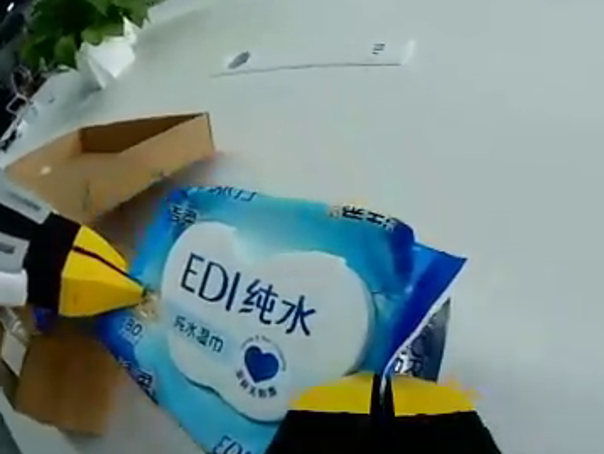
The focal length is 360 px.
Measured from the camera, the surface at [181, 213] is 189 mm away.
The distance separating the surface at [459, 21] and the surface at [161, 380] is roughly 476 mm.
The camera depth at the surface at [404, 363] is 112 mm.
Seen from the camera, of the surface at [206, 385] and the surface at [459, 21] the further one is the surface at [459, 21].
Of the surface at [102, 154] and the surface at [559, 362], the one nearer the lens is the surface at [559, 362].
The distance from the camera to the surface at [161, 380] is 156 mm.
